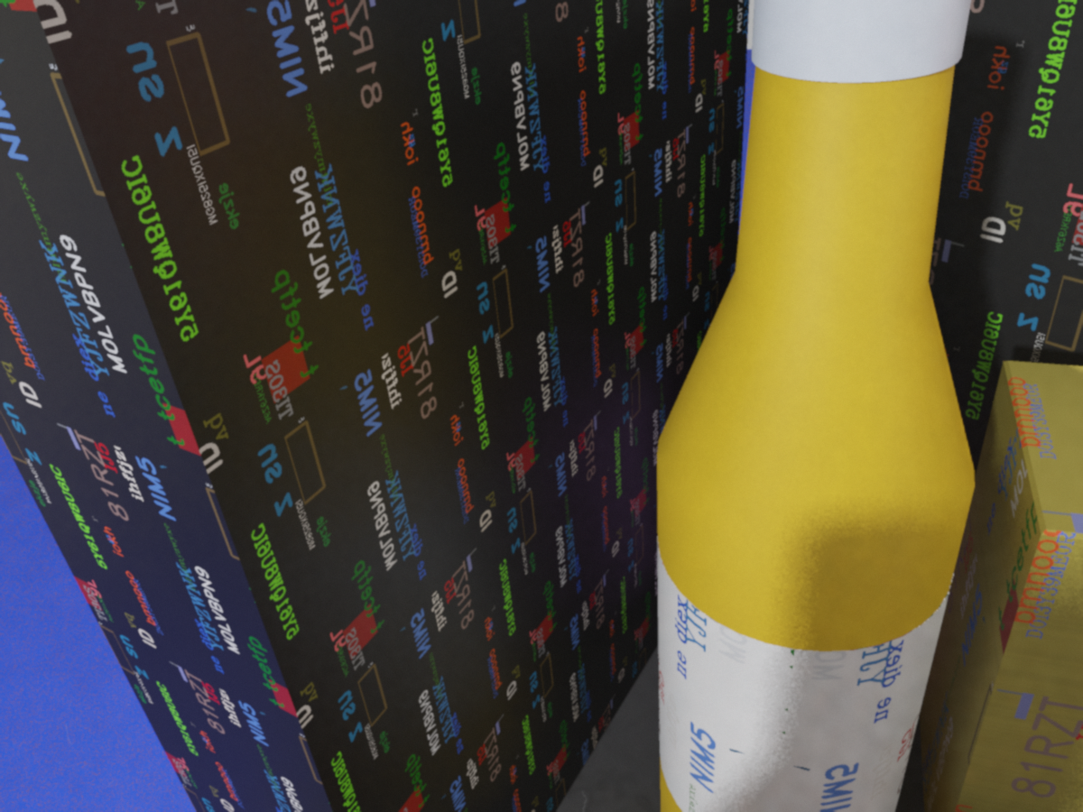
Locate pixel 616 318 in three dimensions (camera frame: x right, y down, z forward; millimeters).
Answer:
(19, -21, 222)

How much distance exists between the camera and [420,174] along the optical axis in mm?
145

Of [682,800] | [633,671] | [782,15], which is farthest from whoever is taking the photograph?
[633,671]

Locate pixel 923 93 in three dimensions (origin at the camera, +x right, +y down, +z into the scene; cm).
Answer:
(5.4, -4.4, 12.7)

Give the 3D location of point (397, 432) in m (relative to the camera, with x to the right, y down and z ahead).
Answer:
(-0.025, 0.005, 0.156)

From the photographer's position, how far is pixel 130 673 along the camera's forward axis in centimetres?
18.7

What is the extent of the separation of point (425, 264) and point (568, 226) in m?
0.048

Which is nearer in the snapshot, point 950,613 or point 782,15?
point 782,15

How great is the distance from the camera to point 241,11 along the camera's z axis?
0.357 ft

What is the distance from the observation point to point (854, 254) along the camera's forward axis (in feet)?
0.452

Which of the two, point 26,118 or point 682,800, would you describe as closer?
point 26,118

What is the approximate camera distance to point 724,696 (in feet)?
0.608

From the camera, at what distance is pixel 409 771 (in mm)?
187

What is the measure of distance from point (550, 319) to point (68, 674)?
163.7cm

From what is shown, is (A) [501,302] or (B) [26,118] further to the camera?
(A) [501,302]

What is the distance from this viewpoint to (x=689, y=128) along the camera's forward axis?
0.765 feet

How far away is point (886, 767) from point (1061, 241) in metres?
0.139

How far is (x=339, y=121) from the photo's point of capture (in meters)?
0.127

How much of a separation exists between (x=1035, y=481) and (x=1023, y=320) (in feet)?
0.285

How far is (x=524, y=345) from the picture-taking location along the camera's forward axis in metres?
0.187

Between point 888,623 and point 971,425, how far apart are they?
0.435ft

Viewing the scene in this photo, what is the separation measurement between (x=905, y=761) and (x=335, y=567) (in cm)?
14.0

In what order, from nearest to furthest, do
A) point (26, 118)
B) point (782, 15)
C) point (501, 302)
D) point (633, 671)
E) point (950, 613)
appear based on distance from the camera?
point (26, 118) → point (782, 15) → point (501, 302) → point (950, 613) → point (633, 671)
